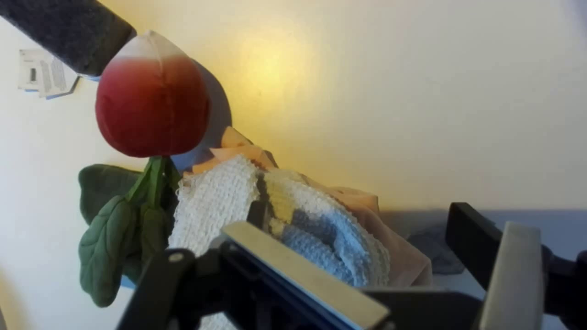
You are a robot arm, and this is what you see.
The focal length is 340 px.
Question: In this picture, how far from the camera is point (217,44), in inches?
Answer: 10

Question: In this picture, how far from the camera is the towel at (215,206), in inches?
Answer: 8

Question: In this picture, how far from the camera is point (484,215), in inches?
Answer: 10

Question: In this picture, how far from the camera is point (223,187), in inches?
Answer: 9

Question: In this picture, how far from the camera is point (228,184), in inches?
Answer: 9

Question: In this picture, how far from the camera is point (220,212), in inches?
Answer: 8

